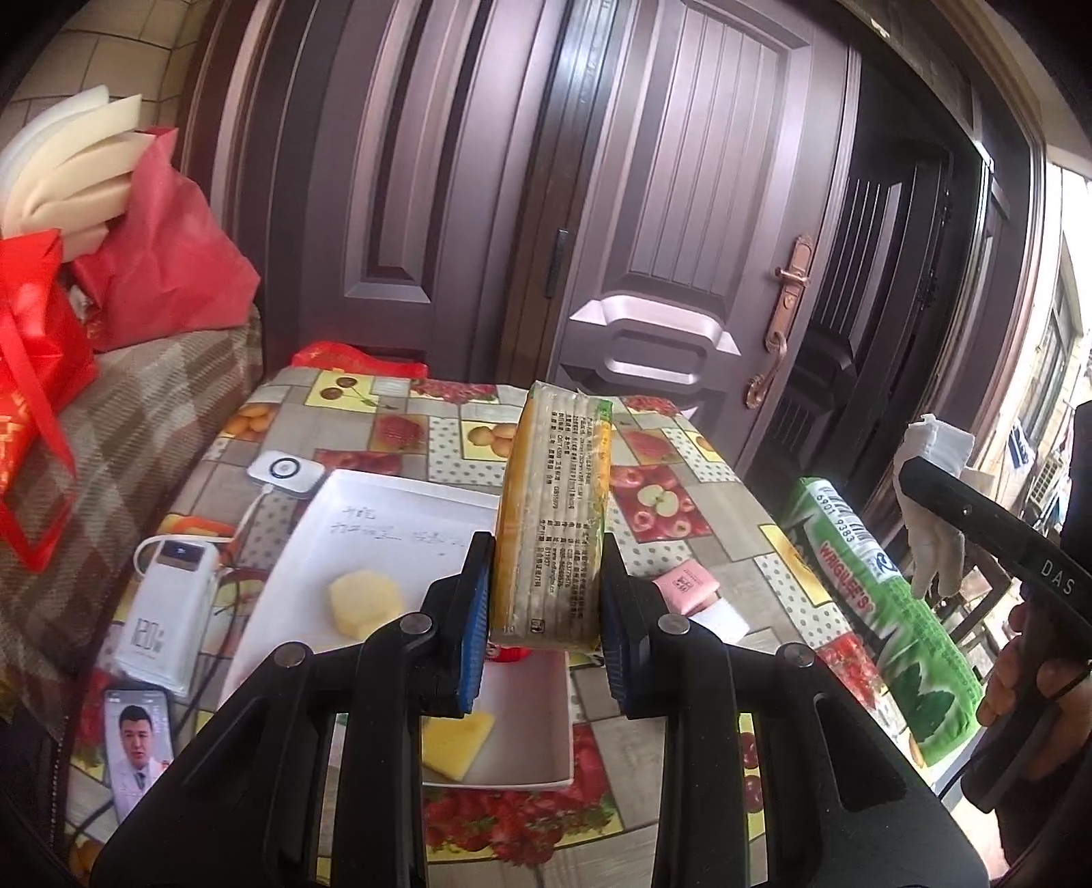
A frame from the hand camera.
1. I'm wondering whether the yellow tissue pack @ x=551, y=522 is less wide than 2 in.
Yes
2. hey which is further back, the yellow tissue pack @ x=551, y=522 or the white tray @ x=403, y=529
The white tray
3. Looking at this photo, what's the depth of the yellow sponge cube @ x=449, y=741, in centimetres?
23.5 cm
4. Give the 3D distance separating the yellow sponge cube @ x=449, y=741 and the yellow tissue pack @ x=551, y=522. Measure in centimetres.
23.4 cm
